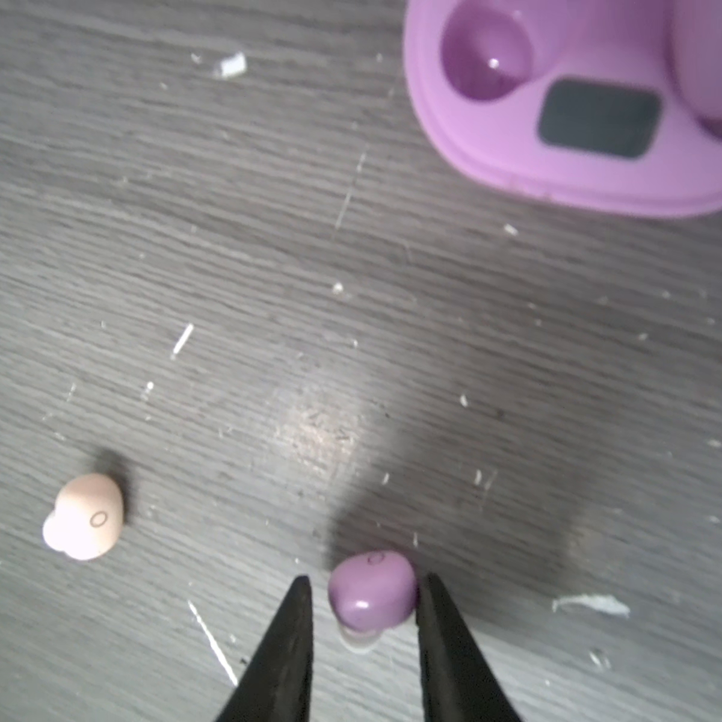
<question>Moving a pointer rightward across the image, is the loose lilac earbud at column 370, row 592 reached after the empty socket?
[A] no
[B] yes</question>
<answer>[A] no</answer>
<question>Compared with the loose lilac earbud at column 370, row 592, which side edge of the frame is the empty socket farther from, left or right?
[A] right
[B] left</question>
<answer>[B] left</answer>
